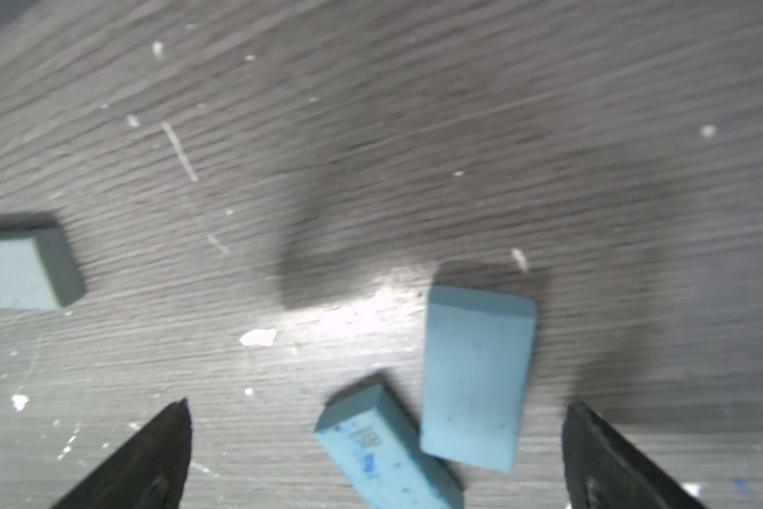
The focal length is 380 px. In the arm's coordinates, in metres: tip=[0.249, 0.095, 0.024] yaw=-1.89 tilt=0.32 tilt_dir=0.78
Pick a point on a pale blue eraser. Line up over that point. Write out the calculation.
Pale blue eraser: pixel (476, 378)
Spot straight below the gripper: (402, 374)
Gap right in the picture ≈ 0.021 m
Gap up in the picture ≈ 0.010 m
Picture right, in the arm's axes = (cos(yaw), sin(yaw)) = (cos(-1.89), sin(-1.89)) = (-0.314, -0.949)
Picture up, in the arm's axes = (-sin(yaw), cos(yaw)) = (0.949, -0.314)
Move = gap right · picture right + gap up · picture up = 0.021 · (-0.314, -0.949) + 0.010 · (0.949, -0.314) = (0.003, -0.023) m
Target = tip + move = (0.249, 0.095) + (0.003, -0.023) = (0.252, 0.072) m
Distance to move = √(0.003² + (-0.023)²) = 0.023 m
Lined up before moving (within 0.02 m)? 0.023 ≥ 0.02, so no
